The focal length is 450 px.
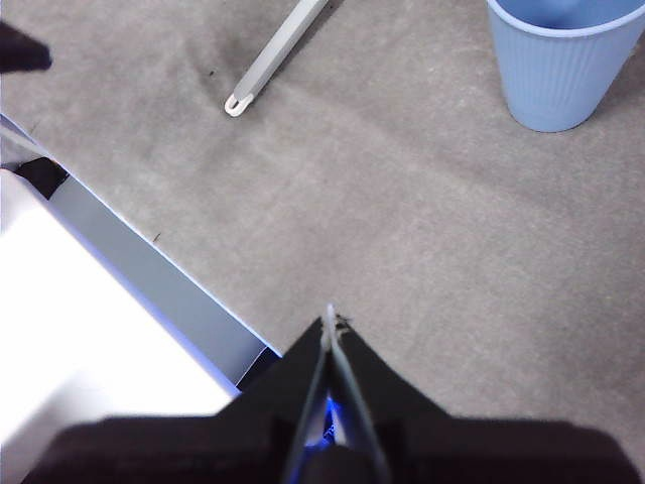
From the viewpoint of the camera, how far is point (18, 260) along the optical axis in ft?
1.38

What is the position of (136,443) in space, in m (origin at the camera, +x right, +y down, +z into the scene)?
(-0.023, 0.024, 0.054)

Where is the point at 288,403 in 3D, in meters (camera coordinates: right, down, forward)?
(-0.008, 0.030, 0.083)

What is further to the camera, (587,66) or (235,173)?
(235,173)

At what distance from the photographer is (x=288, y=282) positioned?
325 millimetres

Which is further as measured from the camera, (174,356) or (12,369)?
(12,369)

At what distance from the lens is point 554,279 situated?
270 millimetres

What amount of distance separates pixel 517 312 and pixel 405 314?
2.62 inches

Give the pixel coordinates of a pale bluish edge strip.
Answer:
(152, 283)

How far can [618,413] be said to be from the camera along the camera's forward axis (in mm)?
241

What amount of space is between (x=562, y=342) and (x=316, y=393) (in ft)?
0.69

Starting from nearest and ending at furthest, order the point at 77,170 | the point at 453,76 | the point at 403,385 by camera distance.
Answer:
the point at 403,385 → the point at 453,76 → the point at 77,170

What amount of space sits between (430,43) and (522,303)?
0.20 metres

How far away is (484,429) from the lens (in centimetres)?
5.7

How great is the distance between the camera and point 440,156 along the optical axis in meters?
0.32

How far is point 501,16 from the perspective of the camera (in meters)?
0.21

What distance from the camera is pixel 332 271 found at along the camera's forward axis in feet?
1.04

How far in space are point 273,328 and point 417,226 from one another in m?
0.12
